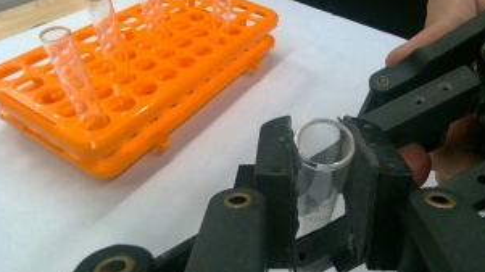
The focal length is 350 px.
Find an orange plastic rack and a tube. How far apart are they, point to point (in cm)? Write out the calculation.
Orange plastic rack: pixel (186, 63), depth ~ 29.6 cm
Tube: pixel (55, 36), depth ~ 18.1 cm
Offset across the image ~ 3.9 cm
Depth offset = 29.6 - 18.1 = 11.5 cm
Straight-line distance = sqrt(offset across the image**2 + depth offset**2) = sqrt(3.9**2 + 11.5**2) = 12.1 cm
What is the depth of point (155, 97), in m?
0.25
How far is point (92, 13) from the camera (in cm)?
21.9
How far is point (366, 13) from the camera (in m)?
1.04
